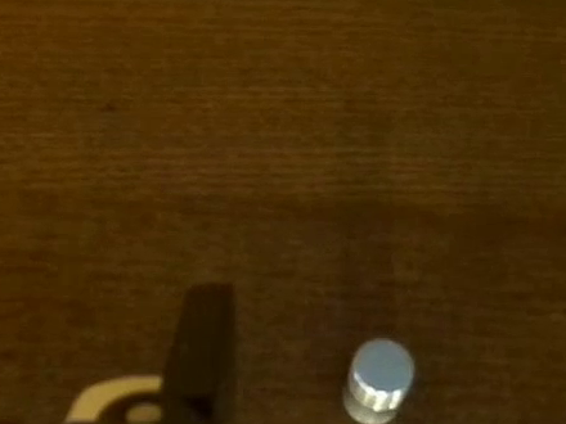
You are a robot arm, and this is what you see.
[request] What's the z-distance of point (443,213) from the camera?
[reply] 21.8 cm
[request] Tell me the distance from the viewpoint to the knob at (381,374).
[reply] 18.2 cm
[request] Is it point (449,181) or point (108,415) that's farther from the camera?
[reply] Point (449,181)
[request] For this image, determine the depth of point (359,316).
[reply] 20.3 cm
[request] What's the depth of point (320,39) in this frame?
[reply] 24.5 cm
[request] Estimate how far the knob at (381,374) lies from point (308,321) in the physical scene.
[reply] 2.5 cm
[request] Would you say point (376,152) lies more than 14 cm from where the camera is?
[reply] Yep
